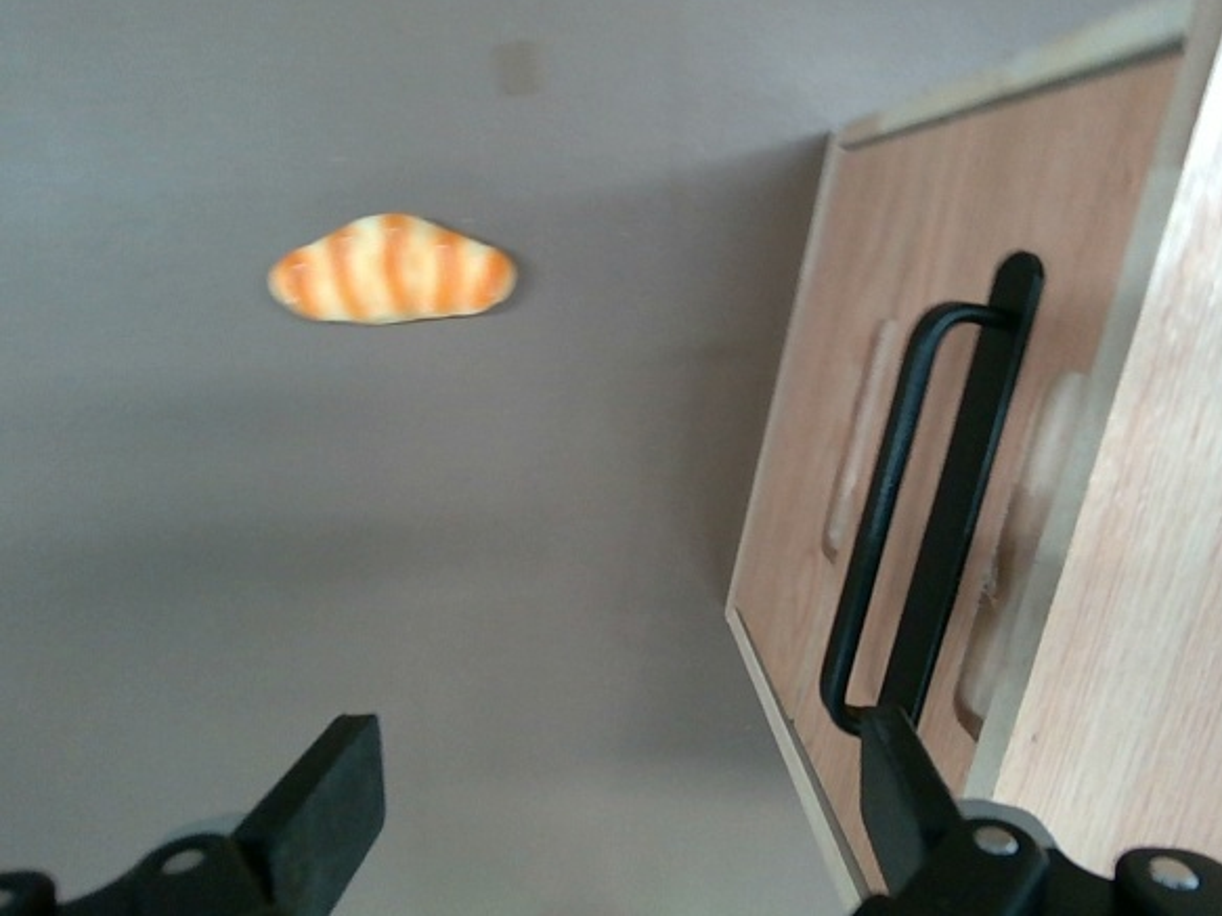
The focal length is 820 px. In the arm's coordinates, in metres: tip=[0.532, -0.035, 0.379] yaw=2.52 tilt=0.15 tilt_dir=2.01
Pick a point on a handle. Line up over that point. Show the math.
Handle: pixel (1002, 319)
Going straight down, the gripper lands at: (576, 367)
Offset right in the image ≈ 0.148 m
Offset up in the image ≈ 0.056 m
Image right, in the arm's axes = (cos(yaw), sin(yaw)) = (cos(2.52), sin(2.52)) = (-0.813, 0.582)
Image up, in the arm's axes = (-sin(yaw), cos(yaw)) = (-0.582, -0.813)
Move = offset right × image right + offset up × image up = 0.148 × (-0.813, 0.582) + 0.056 × (-0.582, -0.813) = (-0.153, 0.041) m
Goal = tip + move = (0.532, -0.035) + (-0.153, 0.041) = (0.379, 0.006) m
Length of the move = √((-0.153)² + 0.041²) = 0.158 m
Lined up already (within 0.02 m)? 0.158 ≥ 0.02, so no
